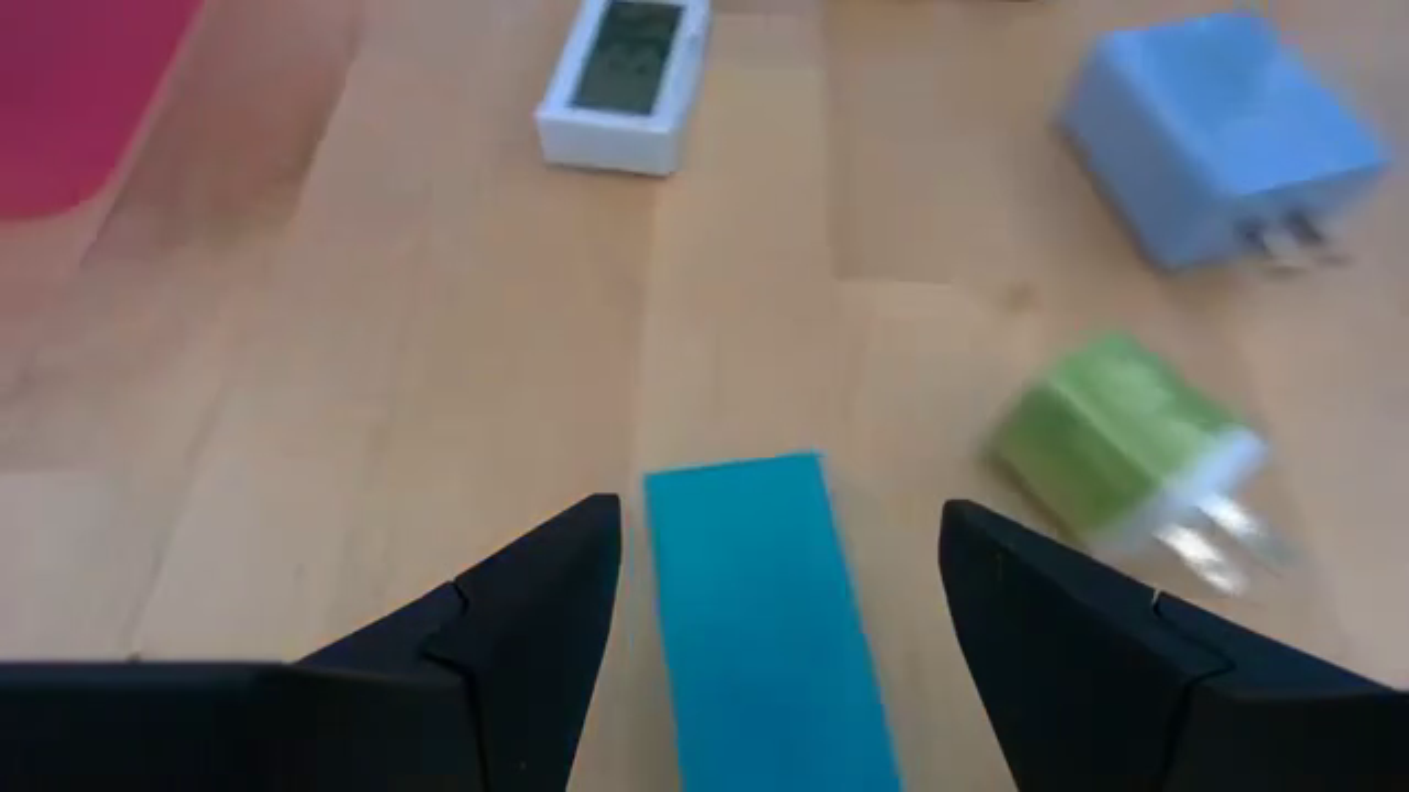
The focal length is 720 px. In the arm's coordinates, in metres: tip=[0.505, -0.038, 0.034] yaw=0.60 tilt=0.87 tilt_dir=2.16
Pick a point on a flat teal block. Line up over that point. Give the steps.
Flat teal block: at (760, 617)
Spot straight below the gripper: (767, 561)
Error right in the image ≈ -0.001 m
Error up in the image ≈ -0.009 m
Image right, in the arm's axes = (cos(yaw), sin(yaw)) = (cos(0.60), sin(0.60)) = (0.825, 0.565)
Image up, in the arm's axes = (-sin(yaw), cos(yaw)) = (-0.565, 0.825)
Move = error right · image right + error up · image up = -0.001 · (0.825, 0.565) + (-0.009) · (-0.565, 0.825) = (0.004, -0.008) m
Target = tip + move = (0.505, -0.038) + (0.004, -0.008) = (0.509, -0.046) m
Length of the move = √(0.004² + (-0.008)²) = 0.009 m
Already lined up (within 0.02 m)? 0.009 < 0.02, so yes
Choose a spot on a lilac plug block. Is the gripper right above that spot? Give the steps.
Lilac plug block: at (1211, 133)
Spot straight below the gripper: (767, 561)
Error right in the image ≈ 0.103 m
Error up in the image ≈ 0.096 m
Image right, in the arm's axes = (cos(yaw), sin(yaw)) = (cos(0.60), sin(0.60)) = (0.825, 0.565)
Image up, in the arm's axes = (-sin(yaw), cos(yaw)) = (-0.565, 0.825)
Move = error right · image right + error up · image up = 0.103 · (0.825, 0.565) + 0.096 · (-0.565, 0.825) = (0.031, 0.137) m
Target = tip + move = (0.505, -0.038) + (0.031, 0.137) = (0.536, 0.099) m
Length of the move = √(0.031² + 0.137²) = 0.140 m
Lined up (within 0.02 m)? 0.140 ≥ 0.02, so no
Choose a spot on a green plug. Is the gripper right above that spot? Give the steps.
Green plug: at (1123, 449)
Spot straight below the gripper: (767, 561)
Error right in the image ≈ 0.061 m
Error up in the image ≈ 0.016 m
Image right, in the arm's axes = (cos(yaw), sin(yaw)) = (cos(0.60), sin(0.60)) = (0.825, 0.565)
Image up, in the arm's axes = (-sin(yaw), cos(yaw)) = (-0.565, 0.825)
Move = error right · image right + error up · image up = 0.061 · (0.825, 0.565) + 0.016 · (-0.565, 0.825) = (0.041, 0.048) m
Target = tip + move = (0.505, -0.038) + (0.041, 0.048) = (0.546, 0.010) m
Length of the move = √(0.041² + 0.048²) = 0.063 m
Lined up (within 0.02 m)? 0.063 ≥ 0.02, so no
